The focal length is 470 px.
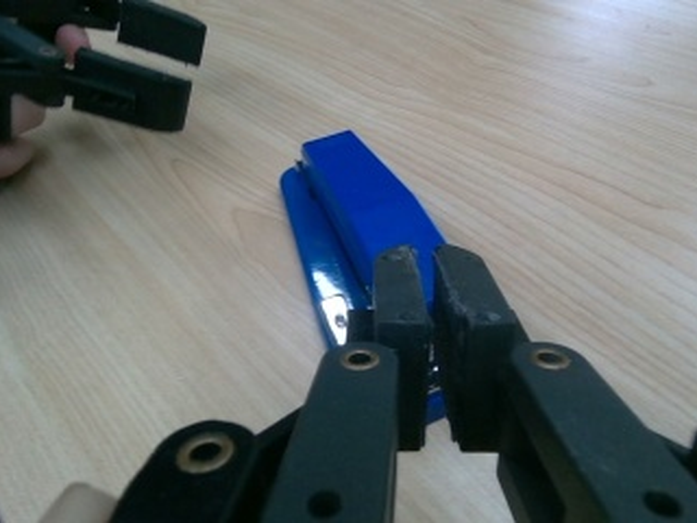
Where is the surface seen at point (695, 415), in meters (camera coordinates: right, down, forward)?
(0.111, 0.049, 0.141)

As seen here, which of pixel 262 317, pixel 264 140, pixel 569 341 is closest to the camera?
pixel 569 341

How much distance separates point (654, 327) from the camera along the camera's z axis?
16.2 centimetres

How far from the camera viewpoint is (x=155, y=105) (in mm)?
225

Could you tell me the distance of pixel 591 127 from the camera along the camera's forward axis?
0.239m

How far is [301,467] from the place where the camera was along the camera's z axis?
52 mm

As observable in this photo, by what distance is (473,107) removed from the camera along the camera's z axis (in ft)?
0.864

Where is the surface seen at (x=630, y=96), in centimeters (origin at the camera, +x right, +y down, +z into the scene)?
(15.8, -9.2, 25.2)

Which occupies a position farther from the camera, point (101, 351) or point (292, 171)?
point (292, 171)

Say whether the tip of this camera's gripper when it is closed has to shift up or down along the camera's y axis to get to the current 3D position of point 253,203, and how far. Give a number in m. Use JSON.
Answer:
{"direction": "up", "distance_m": 0.036}

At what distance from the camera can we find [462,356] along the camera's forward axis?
75 millimetres

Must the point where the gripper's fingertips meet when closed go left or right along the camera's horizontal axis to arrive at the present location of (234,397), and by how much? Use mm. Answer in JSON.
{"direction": "left", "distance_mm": 58}

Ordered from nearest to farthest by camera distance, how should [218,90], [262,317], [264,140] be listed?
[262,317] → [264,140] → [218,90]

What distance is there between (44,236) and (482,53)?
0.887 feet

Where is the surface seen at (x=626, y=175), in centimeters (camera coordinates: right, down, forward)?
(13.1, -4.1, 21.3)

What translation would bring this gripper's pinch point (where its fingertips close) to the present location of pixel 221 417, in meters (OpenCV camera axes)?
(-0.061, 0.045, 0.054)

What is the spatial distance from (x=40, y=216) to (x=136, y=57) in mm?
155

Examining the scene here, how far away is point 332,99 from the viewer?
0.285 meters

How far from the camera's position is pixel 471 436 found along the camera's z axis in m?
0.078

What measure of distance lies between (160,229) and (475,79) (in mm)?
198

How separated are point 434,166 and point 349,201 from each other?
7.3 centimetres

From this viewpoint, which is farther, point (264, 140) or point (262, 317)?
point (264, 140)

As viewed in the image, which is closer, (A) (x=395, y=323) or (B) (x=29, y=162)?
(A) (x=395, y=323)

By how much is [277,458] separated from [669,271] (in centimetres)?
17.8

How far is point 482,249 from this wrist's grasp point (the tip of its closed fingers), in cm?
9.6

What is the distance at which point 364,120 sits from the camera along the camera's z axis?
26.7 cm

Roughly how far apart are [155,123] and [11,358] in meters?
0.116
